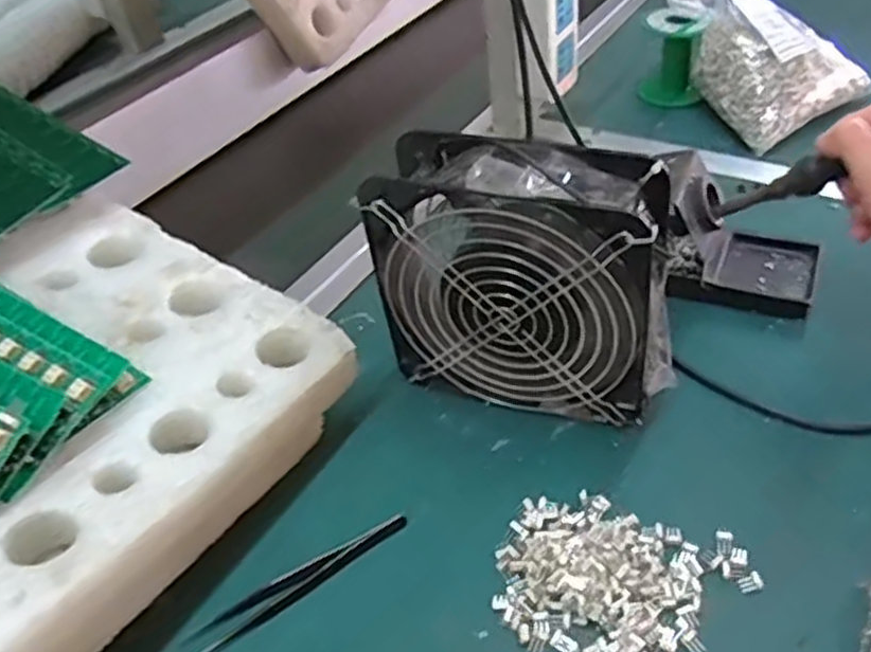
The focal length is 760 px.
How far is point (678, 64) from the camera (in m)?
0.672
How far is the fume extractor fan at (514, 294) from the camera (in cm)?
41.5
